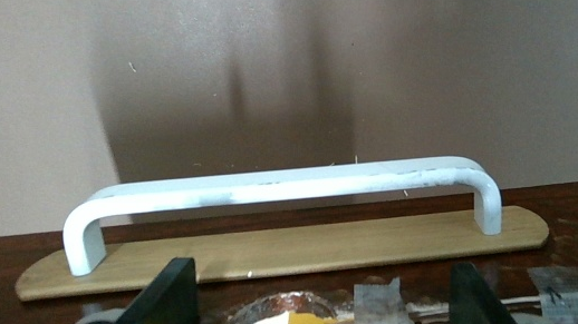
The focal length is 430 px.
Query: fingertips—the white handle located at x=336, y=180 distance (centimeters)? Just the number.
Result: 3.7
